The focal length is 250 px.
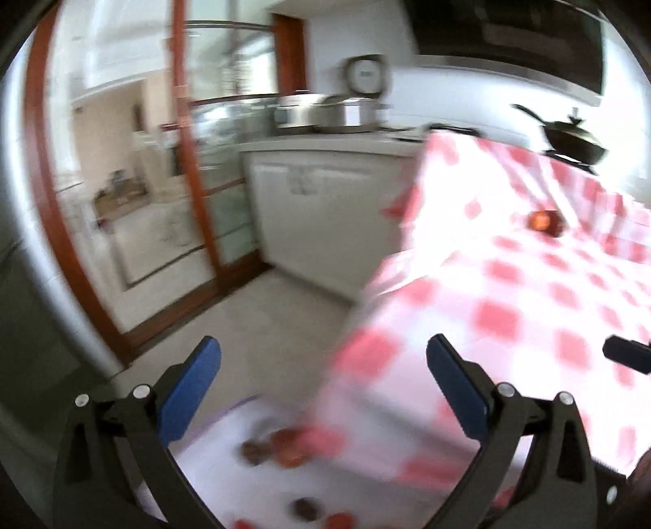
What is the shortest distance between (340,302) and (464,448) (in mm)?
1206

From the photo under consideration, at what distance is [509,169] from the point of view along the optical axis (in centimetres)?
45.0

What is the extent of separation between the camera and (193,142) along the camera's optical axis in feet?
3.357

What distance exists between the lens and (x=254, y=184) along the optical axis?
48.71 inches

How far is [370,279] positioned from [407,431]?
2.880 feet

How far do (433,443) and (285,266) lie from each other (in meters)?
1.329

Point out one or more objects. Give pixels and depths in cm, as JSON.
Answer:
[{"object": "white bin", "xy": [211, 468], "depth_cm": 26.0}, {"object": "checked desk", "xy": [529, 326], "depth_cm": 21.1}]

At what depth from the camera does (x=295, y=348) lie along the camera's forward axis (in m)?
1.091

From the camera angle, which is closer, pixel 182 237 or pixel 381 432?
pixel 381 432

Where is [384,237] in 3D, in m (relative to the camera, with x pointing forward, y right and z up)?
(0.872, 0.214, 0.110)

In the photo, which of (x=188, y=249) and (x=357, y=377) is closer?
(x=357, y=377)

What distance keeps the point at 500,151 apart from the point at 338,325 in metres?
0.998

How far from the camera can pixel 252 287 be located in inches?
59.19

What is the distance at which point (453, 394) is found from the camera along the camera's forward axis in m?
0.077

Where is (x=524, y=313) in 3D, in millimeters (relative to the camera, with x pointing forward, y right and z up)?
(227, 241, -55)

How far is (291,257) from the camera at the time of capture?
133.8cm

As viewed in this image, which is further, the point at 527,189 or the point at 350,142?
the point at 350,142

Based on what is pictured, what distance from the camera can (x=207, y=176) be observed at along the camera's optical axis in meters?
1.202
